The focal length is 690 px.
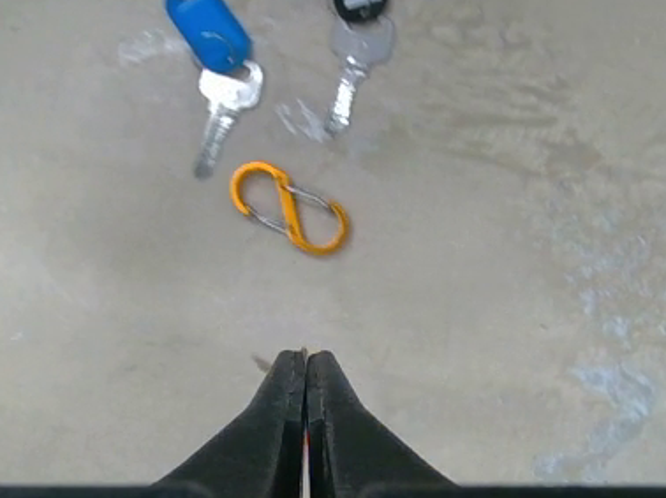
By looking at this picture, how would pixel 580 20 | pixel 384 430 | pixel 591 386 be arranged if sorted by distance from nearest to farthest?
pixel 384 430 → pixel 591 386 → pixel 580 20

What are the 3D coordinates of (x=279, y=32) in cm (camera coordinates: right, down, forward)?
(-2.3, -9.0, 29.2)

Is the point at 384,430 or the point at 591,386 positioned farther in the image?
the point at 591,386

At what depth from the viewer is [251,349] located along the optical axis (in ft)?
0.901

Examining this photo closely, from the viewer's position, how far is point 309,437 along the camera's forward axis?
0.315 ft

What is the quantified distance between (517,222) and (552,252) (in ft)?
0.057

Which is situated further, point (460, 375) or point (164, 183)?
point (164, 183)

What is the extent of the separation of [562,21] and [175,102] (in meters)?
0.160

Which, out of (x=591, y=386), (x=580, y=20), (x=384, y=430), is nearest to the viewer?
(x=384, y=430)

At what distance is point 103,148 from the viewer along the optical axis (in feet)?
0.965

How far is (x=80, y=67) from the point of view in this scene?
300mm

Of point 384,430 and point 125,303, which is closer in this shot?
point 384,430

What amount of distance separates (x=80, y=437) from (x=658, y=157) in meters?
0.254

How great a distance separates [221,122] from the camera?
289mm

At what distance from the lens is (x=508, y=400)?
0.856 feet

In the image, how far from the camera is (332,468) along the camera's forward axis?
0.082 m

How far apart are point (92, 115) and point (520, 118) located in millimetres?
178

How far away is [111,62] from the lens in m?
0.299

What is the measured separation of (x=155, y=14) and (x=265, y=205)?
0.097 metres

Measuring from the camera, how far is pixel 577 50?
27.7 cm

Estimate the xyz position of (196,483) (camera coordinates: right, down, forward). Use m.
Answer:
(-0.015, 0.027, 0.076)

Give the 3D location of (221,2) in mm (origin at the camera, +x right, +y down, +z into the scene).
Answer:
(-47, -103, 294)

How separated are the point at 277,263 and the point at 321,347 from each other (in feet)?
0.125
